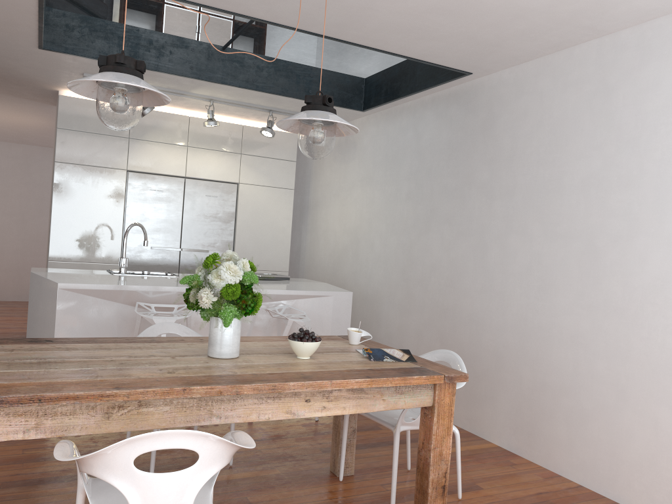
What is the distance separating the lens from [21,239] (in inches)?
367

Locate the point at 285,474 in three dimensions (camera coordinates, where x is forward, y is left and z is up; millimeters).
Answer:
(3080, 269, -1179)

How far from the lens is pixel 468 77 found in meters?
4.18

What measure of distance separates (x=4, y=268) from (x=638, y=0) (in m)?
9.39

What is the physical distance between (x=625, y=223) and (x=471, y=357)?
1463 mm

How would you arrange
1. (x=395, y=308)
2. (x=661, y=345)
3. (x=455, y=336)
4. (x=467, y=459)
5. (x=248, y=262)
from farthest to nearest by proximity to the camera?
(x=395, y=308), (x=455, y=336), (x=467, y=459), (x=661, y=345), (x=248, y=262)

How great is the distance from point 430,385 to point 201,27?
3320mm

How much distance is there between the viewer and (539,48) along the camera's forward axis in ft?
11.6

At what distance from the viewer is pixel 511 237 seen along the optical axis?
150 inches

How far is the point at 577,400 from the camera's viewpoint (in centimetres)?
328

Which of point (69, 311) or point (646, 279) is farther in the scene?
point (69, 311)

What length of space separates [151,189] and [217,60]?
1.62 metres

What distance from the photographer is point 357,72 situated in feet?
17.2

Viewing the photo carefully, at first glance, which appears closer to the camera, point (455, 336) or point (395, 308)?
point (455, 336)

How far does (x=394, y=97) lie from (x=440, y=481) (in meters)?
3.38

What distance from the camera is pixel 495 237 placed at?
12.9 ft

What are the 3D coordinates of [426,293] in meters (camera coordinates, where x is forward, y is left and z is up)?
(4.60, -0.71, -0.33)

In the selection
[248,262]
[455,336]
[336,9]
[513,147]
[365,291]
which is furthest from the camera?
[365,291]

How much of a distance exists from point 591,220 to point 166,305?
274cm

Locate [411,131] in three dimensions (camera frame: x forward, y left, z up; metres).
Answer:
(4.91, -0.64, 1.02)

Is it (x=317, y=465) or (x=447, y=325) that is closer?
(x=317, y=465)

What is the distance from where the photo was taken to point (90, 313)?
12.5 ft

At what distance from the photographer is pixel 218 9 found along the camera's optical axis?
325 centimetres
